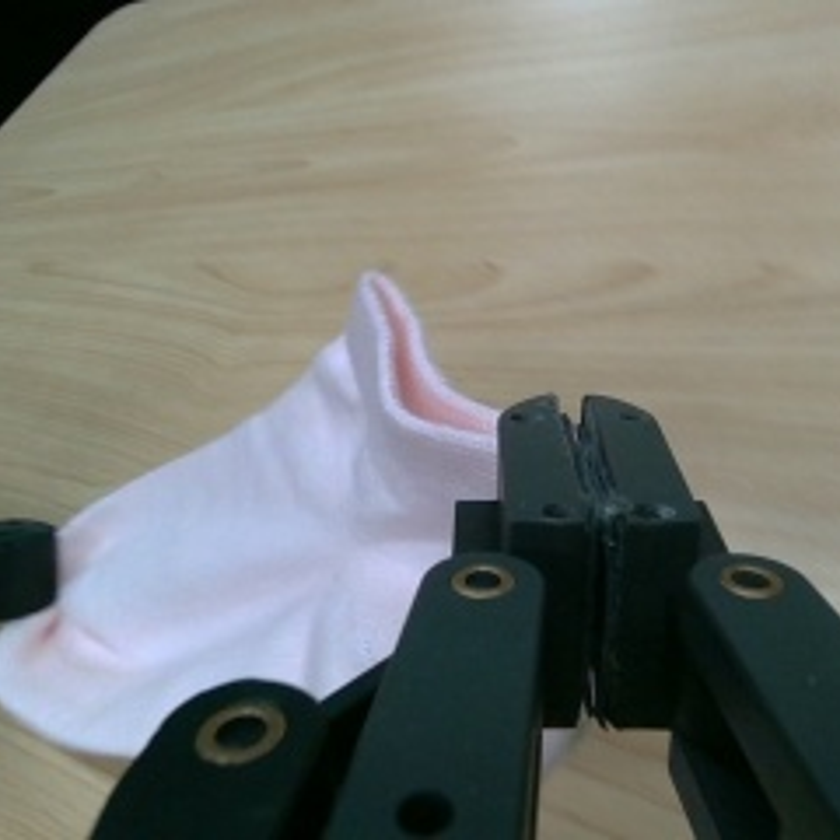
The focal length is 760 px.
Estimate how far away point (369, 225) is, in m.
0.275
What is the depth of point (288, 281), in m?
0.275
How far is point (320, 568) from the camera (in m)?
0.194
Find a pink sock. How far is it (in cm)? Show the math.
Pixel: (246, 565)
Endpoints: (49, 737), (461, 395)
Span in pixels = √((461 - 49)² + (737 - 395)²) = 535 px
True span ≈ 13.8 cm
Distance from the camera = focal length · true span / span in pixels = 760 · 13.8 / 535 = 19.6 cm
